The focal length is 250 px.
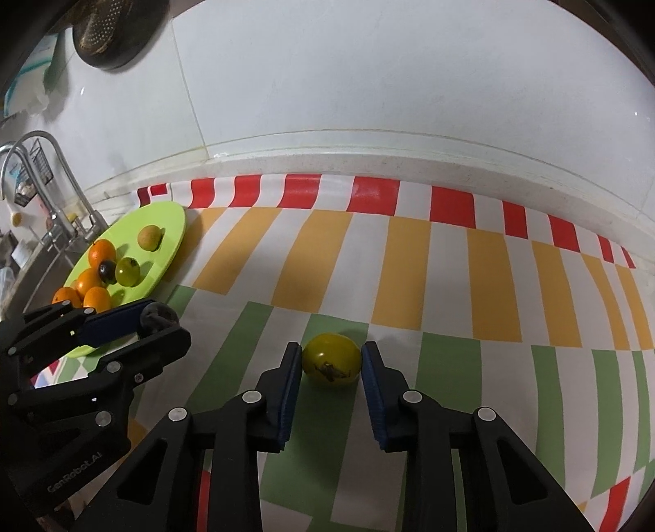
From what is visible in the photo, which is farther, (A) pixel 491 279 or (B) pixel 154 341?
(A) pixel 491 279

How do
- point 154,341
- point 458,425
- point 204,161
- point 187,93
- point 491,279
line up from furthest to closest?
point 204,161 → point 187,93 → point 491,279 → point 154,341 → point 458,425

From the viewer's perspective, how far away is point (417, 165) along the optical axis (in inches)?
8.06

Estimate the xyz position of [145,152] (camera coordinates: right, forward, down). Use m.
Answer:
(-0.277, 0.263, -0.193)

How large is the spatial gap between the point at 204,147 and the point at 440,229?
11.07 inches

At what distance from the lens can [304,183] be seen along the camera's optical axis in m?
0.238

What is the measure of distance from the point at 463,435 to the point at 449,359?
0.071 metres

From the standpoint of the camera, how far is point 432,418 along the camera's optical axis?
65 millimetres

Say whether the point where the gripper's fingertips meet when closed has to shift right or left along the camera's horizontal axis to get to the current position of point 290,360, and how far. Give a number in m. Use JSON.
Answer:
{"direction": "left", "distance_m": 0.018}

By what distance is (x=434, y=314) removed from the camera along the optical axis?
14.7cm

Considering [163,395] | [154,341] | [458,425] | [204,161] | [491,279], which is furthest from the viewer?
[204,161]

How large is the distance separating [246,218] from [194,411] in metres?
0.180

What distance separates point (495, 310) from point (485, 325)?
0.053ft

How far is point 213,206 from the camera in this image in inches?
10.36

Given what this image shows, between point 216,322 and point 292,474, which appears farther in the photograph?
point 216,322

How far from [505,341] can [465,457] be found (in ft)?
0.319

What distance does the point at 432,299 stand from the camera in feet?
0.507

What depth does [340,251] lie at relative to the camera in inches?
7.45

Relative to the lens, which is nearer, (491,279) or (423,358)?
(423,358)

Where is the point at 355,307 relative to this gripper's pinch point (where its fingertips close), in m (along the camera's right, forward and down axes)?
(0.014, 0.028, -0.021)

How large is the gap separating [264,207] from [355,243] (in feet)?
0.362

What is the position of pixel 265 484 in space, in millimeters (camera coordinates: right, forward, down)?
(-33, 93, 102)

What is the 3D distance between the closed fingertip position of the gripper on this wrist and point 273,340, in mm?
41

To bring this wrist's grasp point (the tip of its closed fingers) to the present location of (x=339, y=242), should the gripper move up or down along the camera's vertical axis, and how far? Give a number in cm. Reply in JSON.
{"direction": "up", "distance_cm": 6.8}

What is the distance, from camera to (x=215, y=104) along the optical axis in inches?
8.01

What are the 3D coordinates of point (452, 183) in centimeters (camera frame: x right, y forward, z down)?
(11.3, 20.5, -9.2)

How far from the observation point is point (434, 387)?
0.119m
